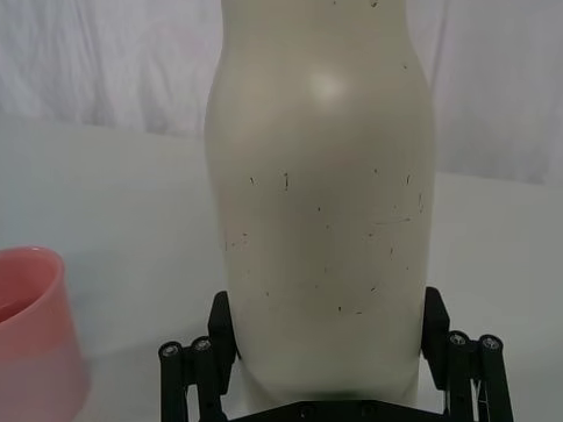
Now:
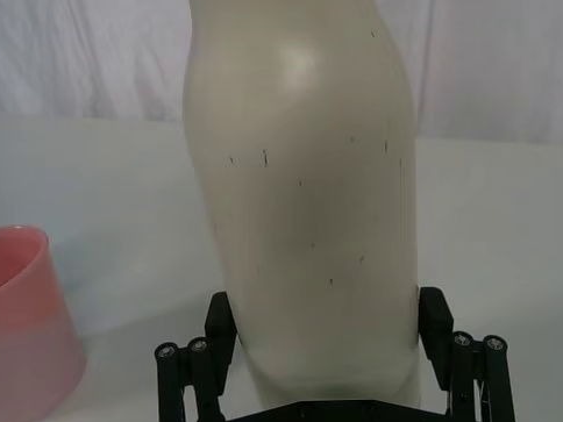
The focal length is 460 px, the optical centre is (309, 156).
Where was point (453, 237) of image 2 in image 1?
[453, 275]
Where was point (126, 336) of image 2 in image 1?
[129, 360]
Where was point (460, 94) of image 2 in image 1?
[461, 129]
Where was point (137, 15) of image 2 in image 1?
[147, 28]
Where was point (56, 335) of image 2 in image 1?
[65, 360]
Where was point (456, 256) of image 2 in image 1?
[456, 295]
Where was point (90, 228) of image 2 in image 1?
[91, 243]
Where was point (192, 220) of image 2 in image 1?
[195, 241]
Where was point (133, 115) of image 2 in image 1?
[134, 125]
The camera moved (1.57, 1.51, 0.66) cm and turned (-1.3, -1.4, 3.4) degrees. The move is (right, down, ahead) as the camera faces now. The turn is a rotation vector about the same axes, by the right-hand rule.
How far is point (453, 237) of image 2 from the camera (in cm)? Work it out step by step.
Same point in image 1: (453, 275)
Lens distortion: small
Without the rotation = (453, 275) rotated by (1.3, 1.4, -3.4) degrees = (471, 256)
Shift in y = 256 - 237 = 19 px
Pixels from centre = 256 - 156 = 100 px
Depth = (focal length * move down - pixels from centre * move ahead) / shift = (460 * 1.51 - 100 * 0.66) / 19 = (694.6 - 66) / 19 = 628.6 / 19 = 33.1 cm
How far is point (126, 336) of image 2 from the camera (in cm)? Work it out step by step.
Same point in image 1: (129, 360)
Lens distortion: small
Without the rotation = (129, 360) rotated by (1.3, 1.4, -3.4) degrees = (155, 356)
Shift in x = 155 - 126 = 29 px
Pixels from centre = 155 - 309 = -154 px
Depth = (focal length * move right - pixels from centre * move ahead) / shift = (460 * 1.57 - (-154) * 0.66) / 29 = (722.2 - (-101.64)) / 29 = 823.84 / 29 = 28.4 cm
